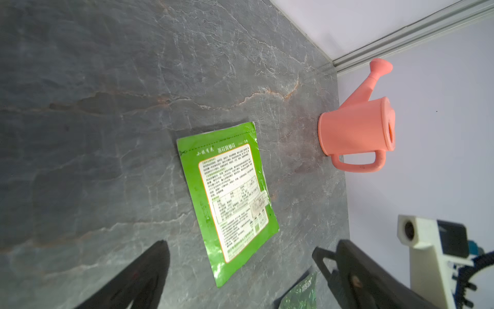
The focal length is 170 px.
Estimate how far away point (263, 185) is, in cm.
23.8
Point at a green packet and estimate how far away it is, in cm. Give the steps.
Position in the image: (220, 157)
Edge pixels: (214, 131), (246, 262)
Apparent size = √((246 - 214)² + (262 - 131)²) = 135 px
Real size ≈ 14.8 cm
Depth = focal length × real size / apparent size = 170 × 14.8 / 135 = 18.6 cm
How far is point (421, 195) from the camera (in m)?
0.406
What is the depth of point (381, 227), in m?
0.454
